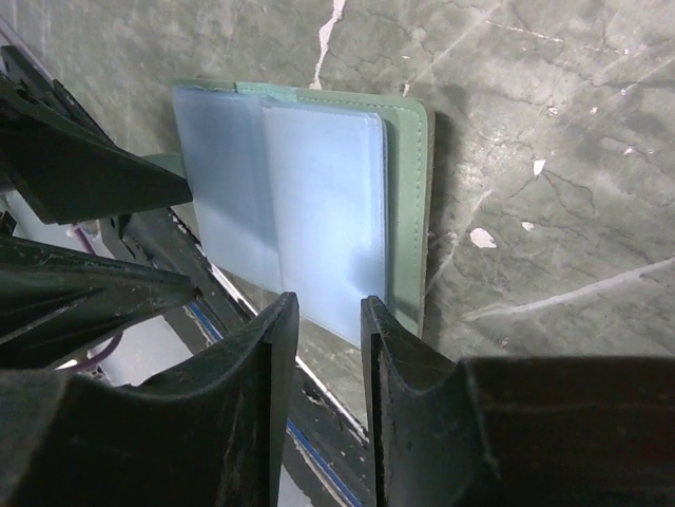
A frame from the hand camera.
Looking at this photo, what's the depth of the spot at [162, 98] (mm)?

232

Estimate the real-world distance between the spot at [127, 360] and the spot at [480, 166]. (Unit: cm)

52.3

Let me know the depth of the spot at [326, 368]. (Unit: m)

0.223

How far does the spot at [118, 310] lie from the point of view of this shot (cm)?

17.0

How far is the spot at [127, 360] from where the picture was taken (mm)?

512

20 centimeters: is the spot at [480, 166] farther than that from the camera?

No

